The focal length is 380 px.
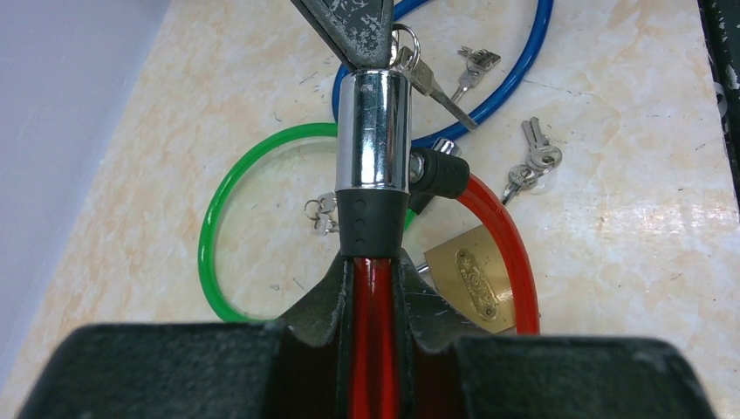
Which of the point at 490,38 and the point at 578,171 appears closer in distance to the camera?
the point at 578,171

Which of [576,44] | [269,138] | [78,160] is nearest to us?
[576,44]

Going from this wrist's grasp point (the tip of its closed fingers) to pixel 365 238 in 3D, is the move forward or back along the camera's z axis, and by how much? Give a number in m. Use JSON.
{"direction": "back", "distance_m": 0.035}

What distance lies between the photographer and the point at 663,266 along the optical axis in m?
0.21

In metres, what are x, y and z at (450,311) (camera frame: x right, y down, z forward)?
(0.017, 0.023, 0.086)

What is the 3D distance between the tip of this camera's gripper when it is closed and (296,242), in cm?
19.7

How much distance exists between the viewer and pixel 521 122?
27.9 centimetres

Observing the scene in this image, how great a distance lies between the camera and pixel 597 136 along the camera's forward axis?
0.821 ft

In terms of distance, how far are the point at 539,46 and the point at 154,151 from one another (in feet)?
1.57

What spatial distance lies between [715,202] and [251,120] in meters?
0.41

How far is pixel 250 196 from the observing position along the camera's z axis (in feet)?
1.25

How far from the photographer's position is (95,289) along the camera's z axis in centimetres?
44.5

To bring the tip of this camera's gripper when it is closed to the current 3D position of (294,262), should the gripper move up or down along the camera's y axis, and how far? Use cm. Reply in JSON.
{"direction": "down", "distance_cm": 2.6}

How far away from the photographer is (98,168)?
558 mm

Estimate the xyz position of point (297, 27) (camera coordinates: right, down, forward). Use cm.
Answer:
(-9.6, -22.2, 45.7)

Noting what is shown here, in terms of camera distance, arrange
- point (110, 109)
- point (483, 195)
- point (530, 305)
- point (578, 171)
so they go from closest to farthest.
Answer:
point (483, 195) → point (530, 305) → point (578, 171) → point (110, 109)

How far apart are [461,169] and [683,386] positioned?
0.405 ft

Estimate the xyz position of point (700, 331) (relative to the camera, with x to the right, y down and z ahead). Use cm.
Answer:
(16.7, 6.3, 19.2)

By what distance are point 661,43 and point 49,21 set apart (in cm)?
73.8

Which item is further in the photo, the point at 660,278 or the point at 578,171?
the point at 578,171

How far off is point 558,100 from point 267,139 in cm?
25.6

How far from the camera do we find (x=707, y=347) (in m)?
0.19

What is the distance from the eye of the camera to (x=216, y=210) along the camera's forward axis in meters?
0.38

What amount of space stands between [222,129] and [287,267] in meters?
0.22

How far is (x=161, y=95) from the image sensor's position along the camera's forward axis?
551 mm

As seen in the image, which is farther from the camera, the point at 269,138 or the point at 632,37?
the point at 269,138

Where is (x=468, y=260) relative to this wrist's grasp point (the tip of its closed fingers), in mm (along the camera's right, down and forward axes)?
(59, 13, 92)
